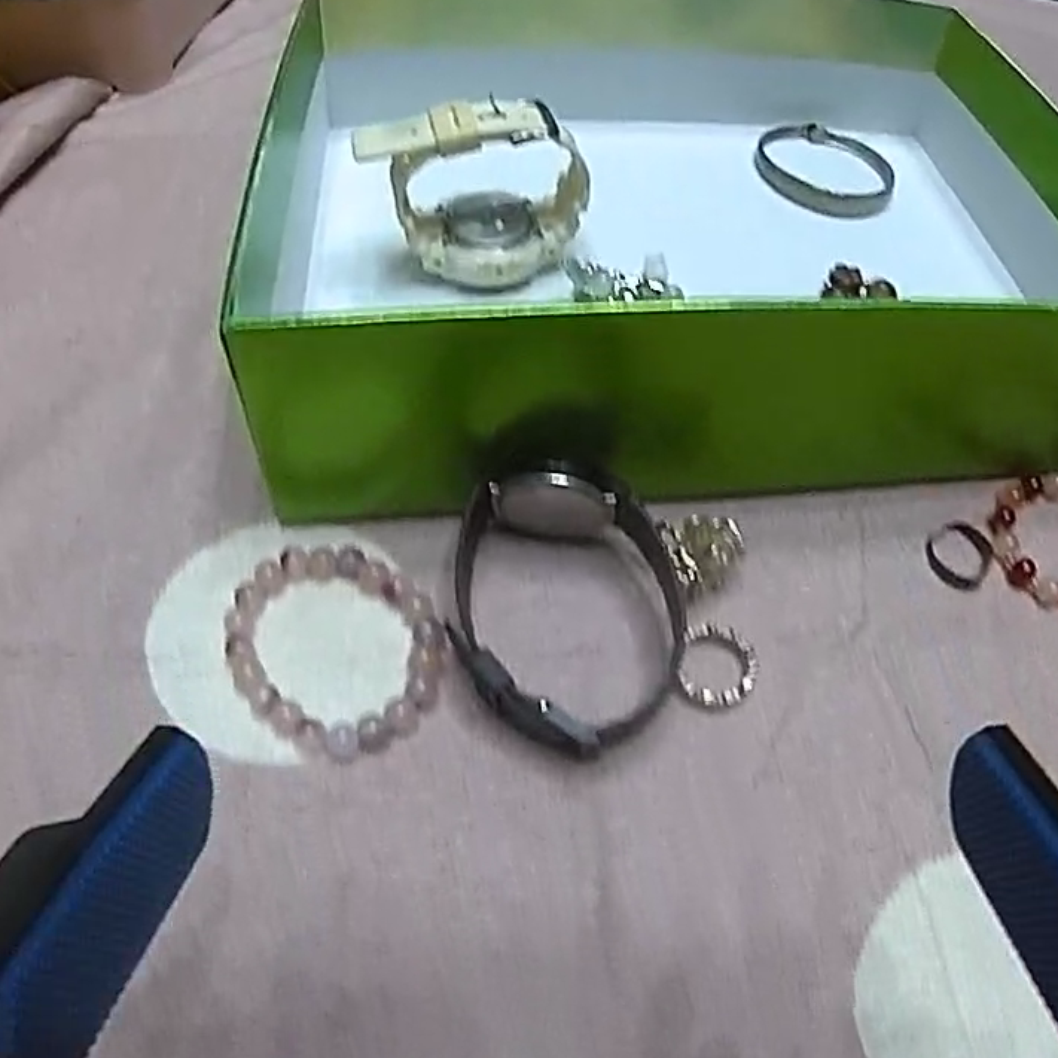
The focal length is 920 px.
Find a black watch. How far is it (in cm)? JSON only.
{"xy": [557, 499], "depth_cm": 22.7}
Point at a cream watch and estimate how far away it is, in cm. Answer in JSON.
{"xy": [482, 243], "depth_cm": 29.5}
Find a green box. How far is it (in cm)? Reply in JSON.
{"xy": [374, 411], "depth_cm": 21.0}
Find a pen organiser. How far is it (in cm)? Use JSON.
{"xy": [127, 29], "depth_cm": 35.7}
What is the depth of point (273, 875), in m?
0.18
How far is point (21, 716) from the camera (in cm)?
19.7
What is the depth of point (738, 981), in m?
0.18
